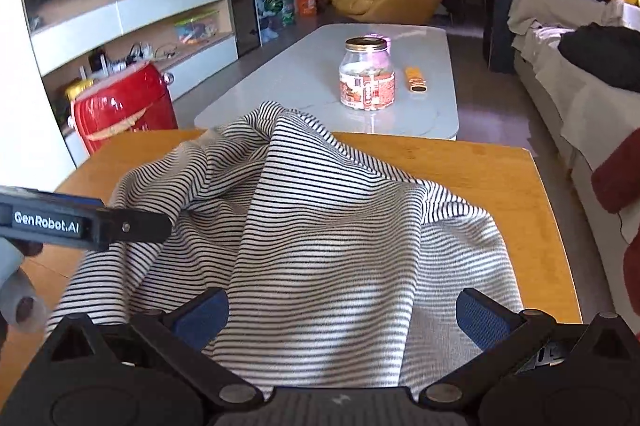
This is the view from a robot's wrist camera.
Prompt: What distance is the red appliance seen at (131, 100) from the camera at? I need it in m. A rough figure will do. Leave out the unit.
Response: 0.65

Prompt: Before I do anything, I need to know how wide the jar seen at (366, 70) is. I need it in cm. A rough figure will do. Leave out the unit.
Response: 11

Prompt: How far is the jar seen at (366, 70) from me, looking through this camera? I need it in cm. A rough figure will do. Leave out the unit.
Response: 67

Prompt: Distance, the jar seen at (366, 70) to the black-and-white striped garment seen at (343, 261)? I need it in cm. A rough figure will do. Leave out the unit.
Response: 56

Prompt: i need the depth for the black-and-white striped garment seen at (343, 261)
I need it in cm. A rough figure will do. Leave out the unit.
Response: 20

